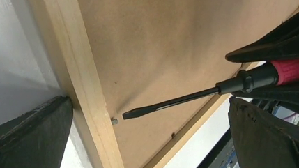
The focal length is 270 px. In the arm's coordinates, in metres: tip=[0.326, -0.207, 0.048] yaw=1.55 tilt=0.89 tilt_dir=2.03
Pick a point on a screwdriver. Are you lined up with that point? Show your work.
Screwdriver: pixel (210, 91)
Where the gripper would land if lowered vertically: (113, 83)
Error right in the image ≈ 0.050 m
Error up in the image ≈ -0.015 m
Image right, in the arm's axes = (cos(yaw), sin(yaw)) = (cos(1.55), sin(1.55)) = (0.021, 1.000)
Image up, in the arm's axes = (-sin(yaw), cos(yaw)) = (-1.000, 0.021)
Move = error right × image right + error up × image up = 0.050 × (0.021, 1.000) + (-0.015) × (-1.000, 0.021) = (0.016, 0.050) m
New position = tip + move = (0.326, -0.207) + (0.016, 0.050) = (0.342, -0.157) m
Length of the move = √(0.016² + 0.050²) = 0.052 m
Lined up (within 0.02 m)? 0.052 ≥ 0.02, so no
